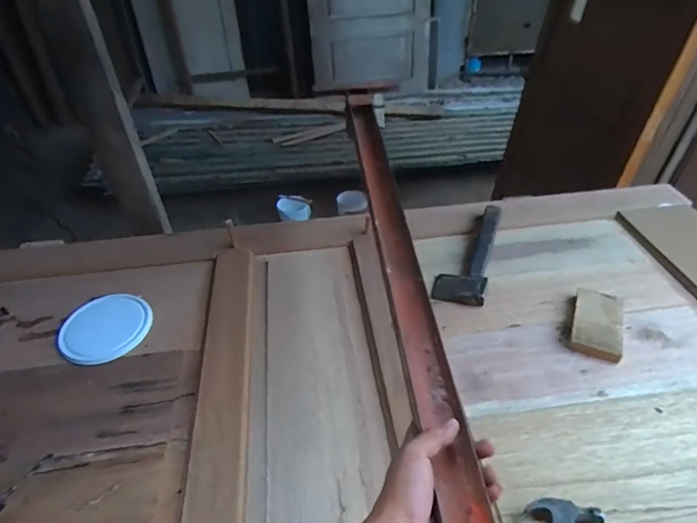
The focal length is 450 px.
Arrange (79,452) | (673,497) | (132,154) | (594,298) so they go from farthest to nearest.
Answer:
(132,154) → (594,298) → (79,452) → (673,497)

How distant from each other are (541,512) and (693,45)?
47.97 inches

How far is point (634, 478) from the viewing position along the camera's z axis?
2.209ft

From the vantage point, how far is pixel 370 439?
73.6 centimetres

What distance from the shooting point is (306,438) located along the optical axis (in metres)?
0.742

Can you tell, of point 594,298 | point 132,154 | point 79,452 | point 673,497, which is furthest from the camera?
point 132,154

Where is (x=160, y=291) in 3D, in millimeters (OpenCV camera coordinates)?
(-425, 68, 1017)

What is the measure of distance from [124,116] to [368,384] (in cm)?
112.5

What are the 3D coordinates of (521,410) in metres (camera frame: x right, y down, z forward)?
(0.289, 0.250, 0.767)

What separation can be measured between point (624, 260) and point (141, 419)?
3.467ft

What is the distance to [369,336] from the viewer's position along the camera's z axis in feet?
2.942

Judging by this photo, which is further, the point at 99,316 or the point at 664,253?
the point at 664,253

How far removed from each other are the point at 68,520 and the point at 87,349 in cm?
31.3

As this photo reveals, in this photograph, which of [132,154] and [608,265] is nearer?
[608,265]

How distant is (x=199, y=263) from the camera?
1.066m

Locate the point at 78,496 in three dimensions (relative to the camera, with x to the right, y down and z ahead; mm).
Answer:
(-409, 356, 686)

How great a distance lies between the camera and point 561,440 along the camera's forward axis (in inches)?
28.57

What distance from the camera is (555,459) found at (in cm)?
70.4

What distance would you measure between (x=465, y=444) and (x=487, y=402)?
31.4 centimetres

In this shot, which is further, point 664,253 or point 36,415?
point 664,253

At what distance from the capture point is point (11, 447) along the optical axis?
73.7 centimetres

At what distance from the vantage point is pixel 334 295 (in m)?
0.986

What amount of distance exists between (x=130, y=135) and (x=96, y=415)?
39.98 inches
